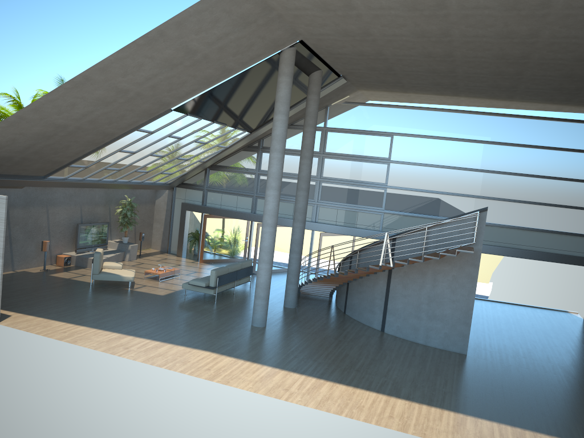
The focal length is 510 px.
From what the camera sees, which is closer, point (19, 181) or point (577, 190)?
point (19, 181)

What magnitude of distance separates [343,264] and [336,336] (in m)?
3.21

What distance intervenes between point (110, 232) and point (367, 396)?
44.9 feet

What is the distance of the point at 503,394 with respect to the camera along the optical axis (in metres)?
10.1

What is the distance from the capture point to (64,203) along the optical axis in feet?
56.7

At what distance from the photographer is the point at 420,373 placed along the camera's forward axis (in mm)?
10714

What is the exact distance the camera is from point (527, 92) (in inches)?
598

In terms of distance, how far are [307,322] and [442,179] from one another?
7402 millimetres

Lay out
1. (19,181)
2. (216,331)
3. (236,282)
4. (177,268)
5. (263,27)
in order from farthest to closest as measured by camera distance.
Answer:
(177,268) → (236,282) → (19,181) → (216,331) → (263,27)

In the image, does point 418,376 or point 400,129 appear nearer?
point 418,376

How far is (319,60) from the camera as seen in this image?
13681mm

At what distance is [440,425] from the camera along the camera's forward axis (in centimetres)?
842

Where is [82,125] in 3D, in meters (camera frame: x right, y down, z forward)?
(-5.10, -2.27, 12.31)

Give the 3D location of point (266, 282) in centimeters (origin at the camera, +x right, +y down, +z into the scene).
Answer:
(-63, 159, 1265)

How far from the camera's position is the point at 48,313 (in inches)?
471

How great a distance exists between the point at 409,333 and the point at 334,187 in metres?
7.00

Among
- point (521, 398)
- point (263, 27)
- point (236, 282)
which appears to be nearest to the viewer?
point (521, 398)

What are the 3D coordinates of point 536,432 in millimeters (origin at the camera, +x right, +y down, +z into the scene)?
(4148, 3617, 8564)

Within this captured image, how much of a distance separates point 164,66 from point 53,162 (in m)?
5.27

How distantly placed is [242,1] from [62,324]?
7.89 meters

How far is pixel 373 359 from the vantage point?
1127 centimetres

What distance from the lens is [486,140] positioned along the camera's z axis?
17158mm

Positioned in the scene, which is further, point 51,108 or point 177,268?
point 177,268
